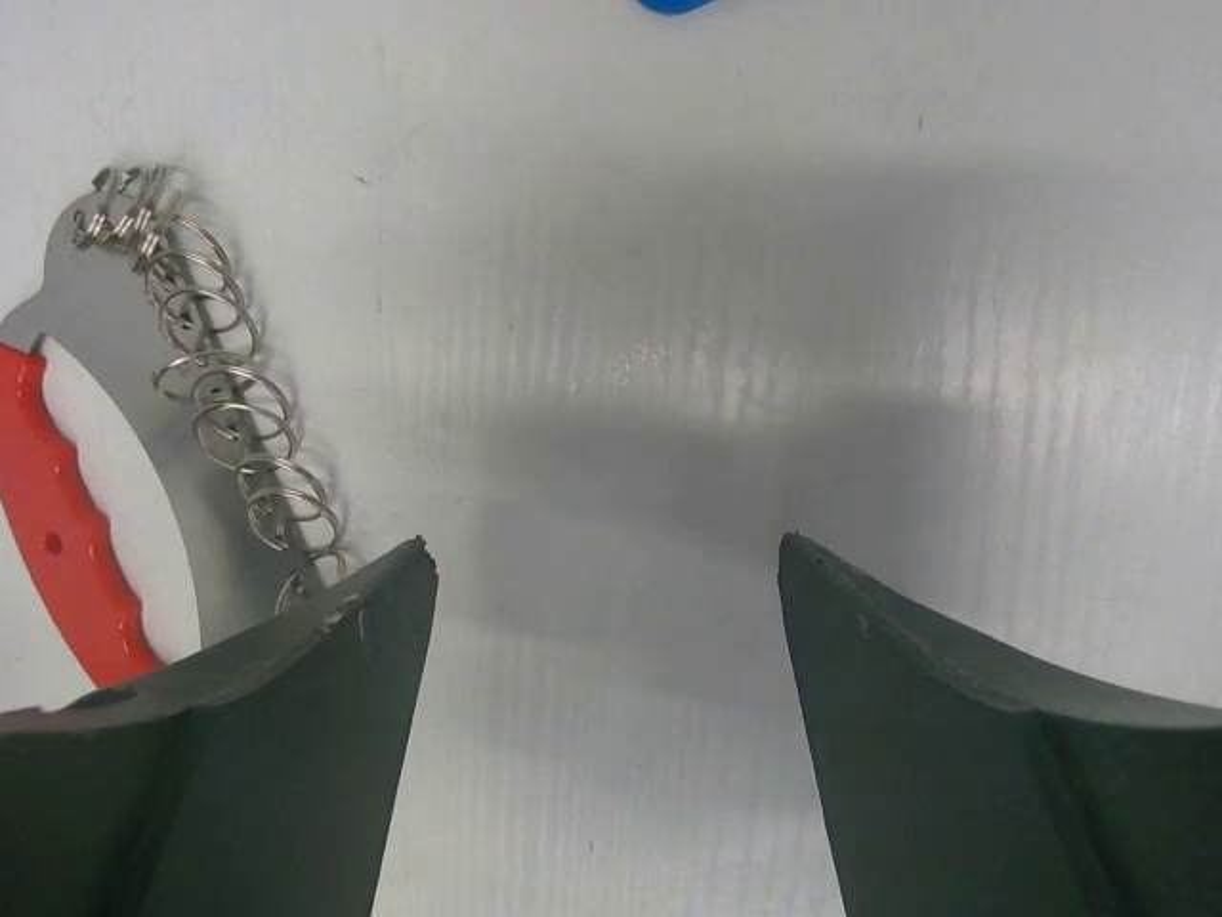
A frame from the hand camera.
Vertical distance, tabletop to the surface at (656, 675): 0.0 cm
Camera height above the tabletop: 15.3 cm
